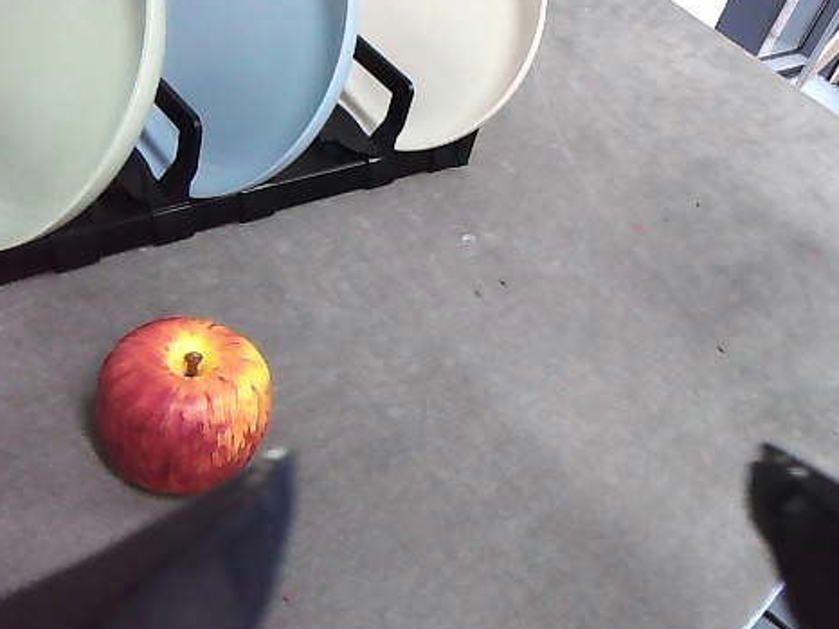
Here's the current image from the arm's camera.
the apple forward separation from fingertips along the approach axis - 20 cm
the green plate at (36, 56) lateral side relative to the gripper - left
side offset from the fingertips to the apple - 15 cm left
